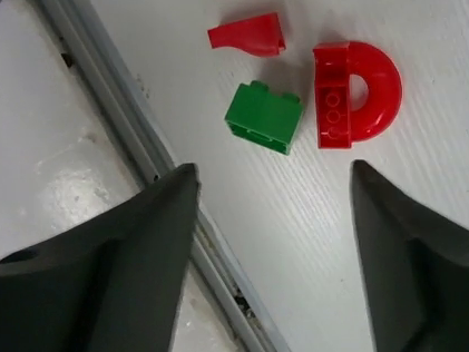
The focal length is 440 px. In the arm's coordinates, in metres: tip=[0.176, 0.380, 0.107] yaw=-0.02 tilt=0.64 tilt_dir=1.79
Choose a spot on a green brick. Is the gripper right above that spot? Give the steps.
Green brick: pixel (263, 118)
Spot straight below the gripper: (297, 130)
Offset right in the picture: about -0.015 m
Offset up in the picture: about 0.005 m
Picture right, in the arm's axes = (cos(yaw), sin(yaw)) = (cos(-0.02), sin(-0.02)) = (1.000, -0.020)
Picture up, in the arm's axes = (-sin(yaw), cos(yaw)) = (0.020, 1.000)
Move = offset right * picture right + offset up * picture up = -0.015 * (1.000, -0.020) + 0.005 * (0.020, 1.000) = (-0.015, 0.005) m
Target = tip + move = (0.176, 0.380) + (-0.015, 0.005) = (0.161, 0.385) m
Distance to move = sqrt((-0.015)^2 + 0.005^2) = 0.016 m
Lined up (within 0.02 m)? 0.016 < 0.02, so yes
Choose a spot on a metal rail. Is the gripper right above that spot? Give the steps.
Metal rail: pixel (97, 78)
Spot straight below the gripper: (297, 130)
Offset right in the picture: about -0.118 m
Offset up in the picture: about 0.016 m
Picture right, in the arm's axes = (cos(yaw), sin(yaw)) = (cos(-0.02), sin(-0.02)) = (1.000, -0.020)
Picture up, in the arm's axes = (-sin(yaw), cos(yaw)) = (0.020, 1.000)
Move = offset right * picture right + offset up * picture up = -0.118 * (1.000, -0.020) + 0.016 * (0.020, 1.000) = (-0.118, 0.018) m
Target = tip + move = (0.176, 0.380) + (-0.118, 0.018) = (0.058, 0.398) m
Distance to move = sqrt((-0.118)^2 + 0.018^2) = 0.119 m
Lined up (within 0.02 m)? 0.119 >= 0.02, so no
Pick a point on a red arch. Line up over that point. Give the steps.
Red arch: pixel (354, 94)
Spot straight below the gripper: (297, 130)
Offset right in the picture: about 0.024 m
Offset up in the picture: about 0.011 m
Picture right, in the arm's axes = (cos(yaw), sin(yaw)) = (cos(-0.02), sin(-0.02)) = (1.000, -0.020)
Picture up, in the arm's axes = (-sin(yaw), cos(yaw)) = (0.020, 1.000)
Move = offset right * picture right + offset up * picture up = 0.024 * (1.000, -0.020) + 0.011 * (0.020, 1.000) = (0.024, 0.011) m
Target = tip + move = (0.176, 0.380) + (0.024, 0.011) = (0.200, 0.391) m
Distance to move = sqrt(0.024^2 + 0.011^2) = 0.026 m
Already lined up (within 0.02 m)? 0.026 >= 0.02, so no
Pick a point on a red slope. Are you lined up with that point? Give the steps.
Red slope: pixel (248, 36)
Spot straight below the gripper: (297, 130)
Offset right in the picture: about -0.025 m
Offset up in the picture: about 0.041 m
Picture right, in the arm's axes = (cos(yaw), sin(yaw)) = (cos(-0.02), sin(-0.02)) = (1.000, -0.020)
Picture up, in the arm's axes = (-sin(yaw), cos(yaw)) = (0.020, 1.000)
Move = offset right * picture right + offset up * picture up = -0.025 * (1.000, -0.020) + 0.041 * (0.020, 1.000) = (-0.024, 0.042) m
Target = tip + move = (0.176, 0.380) + (-0.024, 0.042) = (0.152, 0.422) m
Distance to move = sqrt((-0.024)^2 + 0.042^2) = 0.048 m
Lined up (within 0.02 m)? 0.048 >= 0.02, so no
